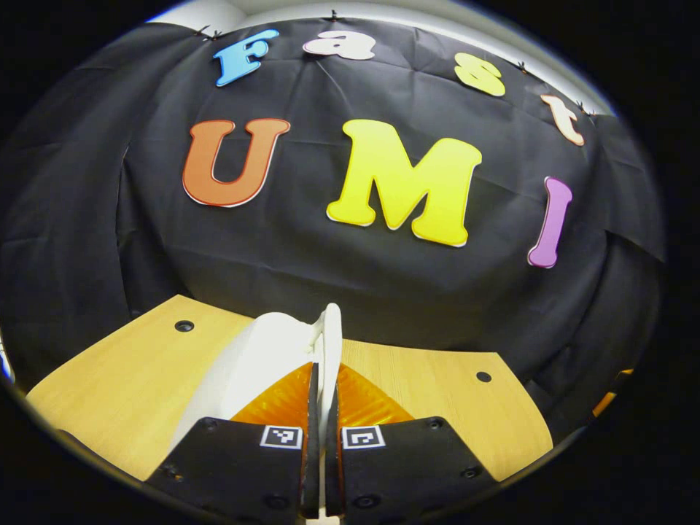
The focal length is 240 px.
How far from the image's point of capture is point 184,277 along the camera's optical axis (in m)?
0.559

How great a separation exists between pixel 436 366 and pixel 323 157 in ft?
2.136

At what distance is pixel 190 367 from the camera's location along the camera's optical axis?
0.331 meters

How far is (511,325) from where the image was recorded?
0.570 m

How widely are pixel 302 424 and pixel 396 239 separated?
47.4cm

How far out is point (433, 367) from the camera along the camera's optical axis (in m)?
0.520

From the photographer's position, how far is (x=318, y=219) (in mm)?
507

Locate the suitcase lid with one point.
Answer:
(250, 372)

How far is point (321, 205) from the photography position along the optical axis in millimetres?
500

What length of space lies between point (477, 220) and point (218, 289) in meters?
0.701

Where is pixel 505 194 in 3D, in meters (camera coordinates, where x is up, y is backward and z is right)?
(0.193, -0.463, 0.396)

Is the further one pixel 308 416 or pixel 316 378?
pixel 316 378

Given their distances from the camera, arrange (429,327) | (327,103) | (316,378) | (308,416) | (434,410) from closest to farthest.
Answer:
(308,416) → (316,378) → (434,410) → (327,103) → (429,327)

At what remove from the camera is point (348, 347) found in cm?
56.1

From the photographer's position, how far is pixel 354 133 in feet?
1.478

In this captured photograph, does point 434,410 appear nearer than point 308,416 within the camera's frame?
No

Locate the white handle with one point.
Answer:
(331, 343)

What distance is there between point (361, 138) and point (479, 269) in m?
0.449

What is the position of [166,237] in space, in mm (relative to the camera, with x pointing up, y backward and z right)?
(87, -520, -534)
